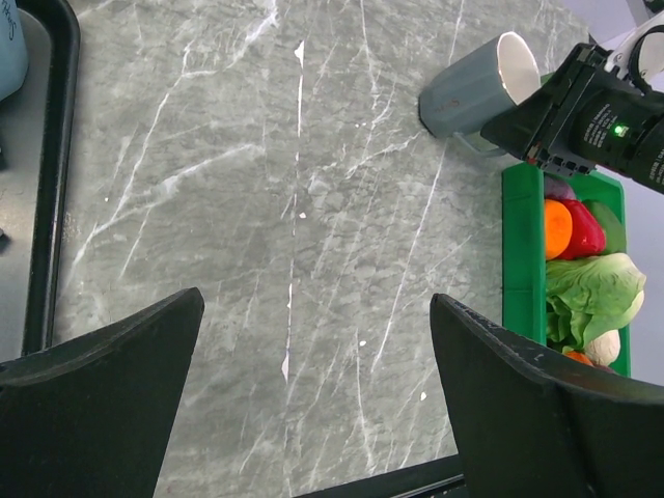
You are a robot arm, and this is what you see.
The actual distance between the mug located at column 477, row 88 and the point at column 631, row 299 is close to 33.0 cm.
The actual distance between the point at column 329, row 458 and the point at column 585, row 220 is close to 46.1 cm.
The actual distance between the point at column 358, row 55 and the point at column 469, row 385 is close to 41.3 cm.
